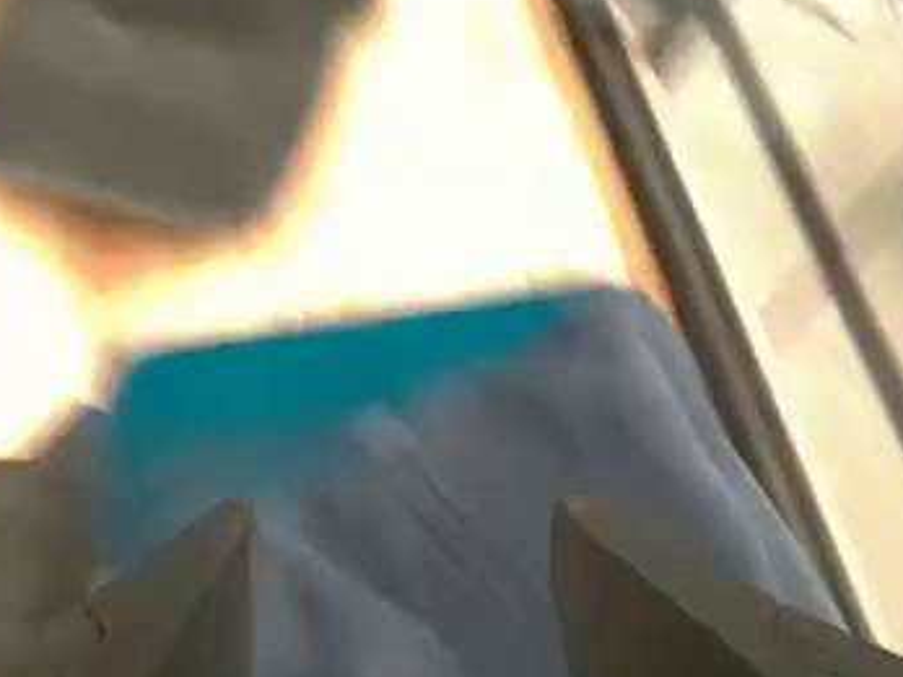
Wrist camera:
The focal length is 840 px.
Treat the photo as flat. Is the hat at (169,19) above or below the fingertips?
The hat at (169,19) appears above the fingertips in the photo.
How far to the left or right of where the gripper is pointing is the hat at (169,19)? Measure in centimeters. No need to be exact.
The lateral move that lines the hand up with the hat at (169,19) is 8 cm left.
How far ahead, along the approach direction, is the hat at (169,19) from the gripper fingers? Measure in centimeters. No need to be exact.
The remaining forward travel before the fingers are even with the hat at (169,19) is 27 cm.
